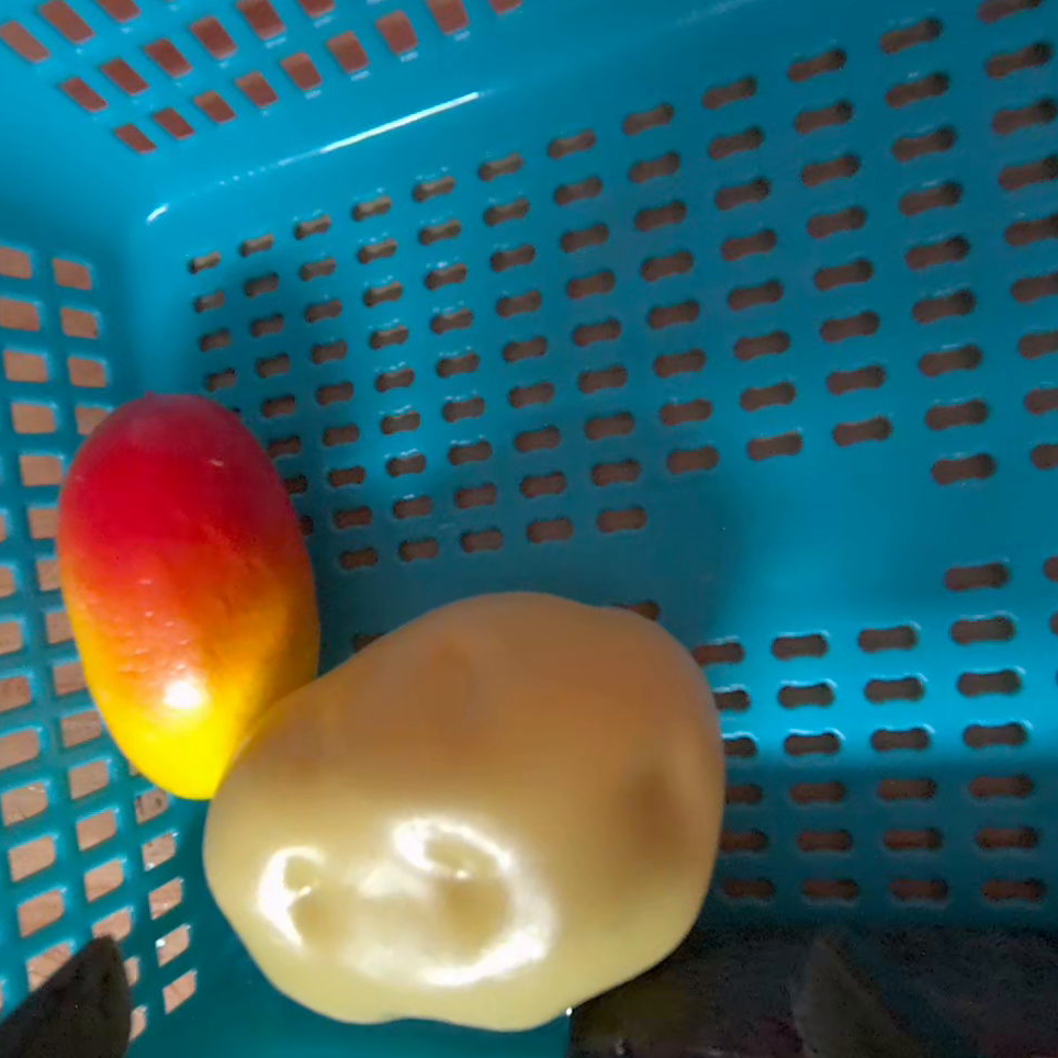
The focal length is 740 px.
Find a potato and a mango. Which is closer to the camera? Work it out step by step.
Potato: pixel (459, 813), depth ≈ 11.0 cm
Mango: pixel (184, 585), depth ≈ 13.6 cm
Depths: 11.0 < 13.6
Answer: potato
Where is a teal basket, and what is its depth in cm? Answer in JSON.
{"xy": [925, 254], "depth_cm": 13.3}
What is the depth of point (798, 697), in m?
0.15
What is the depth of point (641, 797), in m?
0.11
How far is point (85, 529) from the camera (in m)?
0.14
